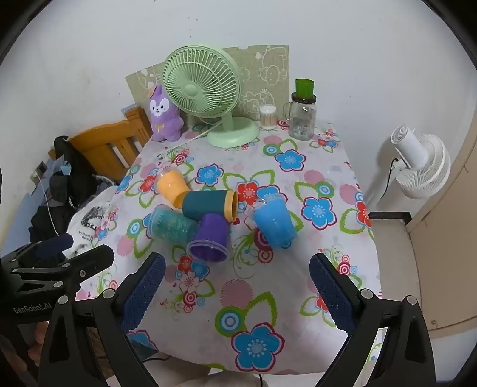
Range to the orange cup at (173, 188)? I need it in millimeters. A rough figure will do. about 392 mm
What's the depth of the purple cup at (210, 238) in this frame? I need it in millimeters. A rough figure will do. about 291 mm
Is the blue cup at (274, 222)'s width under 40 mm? nope
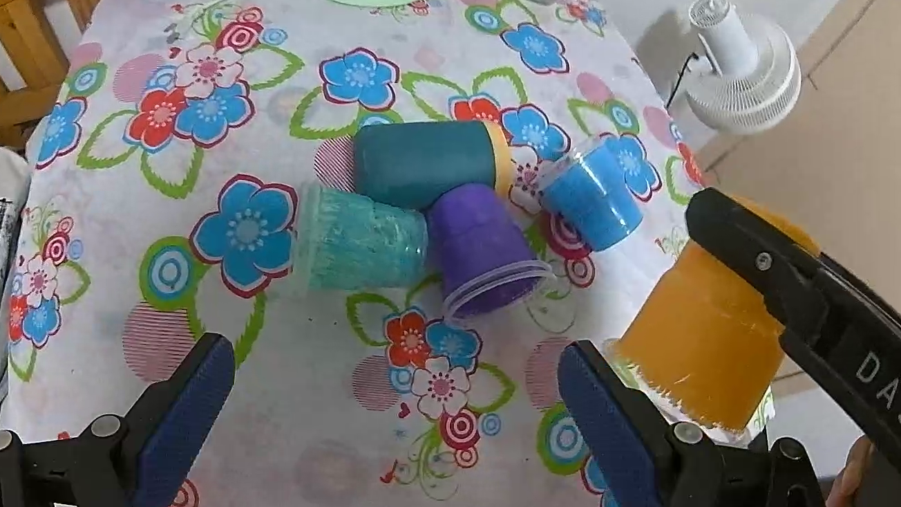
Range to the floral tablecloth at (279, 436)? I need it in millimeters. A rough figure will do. about 243 mm
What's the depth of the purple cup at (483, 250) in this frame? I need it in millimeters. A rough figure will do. about 253 mm
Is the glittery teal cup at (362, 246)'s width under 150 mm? yep
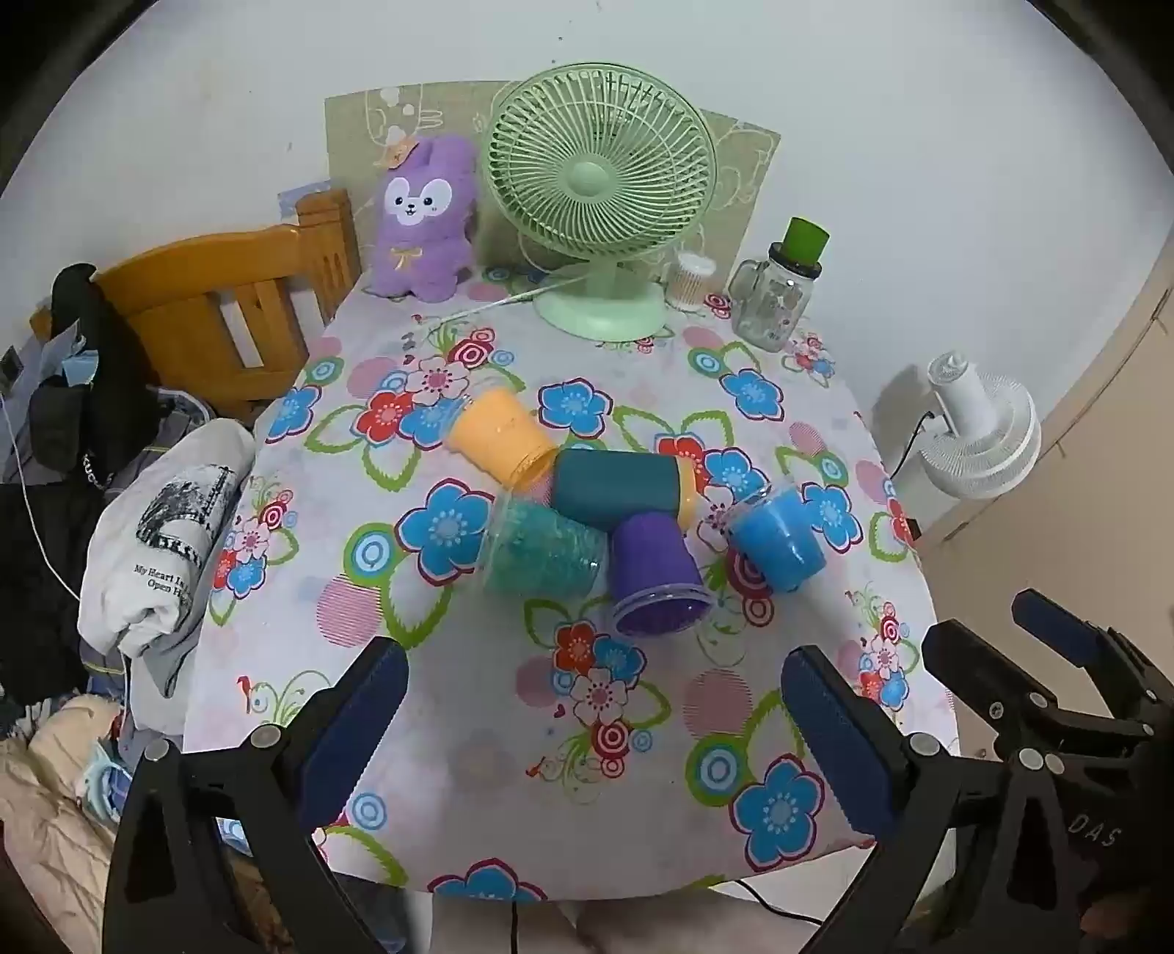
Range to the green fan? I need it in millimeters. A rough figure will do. about 326 mm
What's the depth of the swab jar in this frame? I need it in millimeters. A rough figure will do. about 536 mm
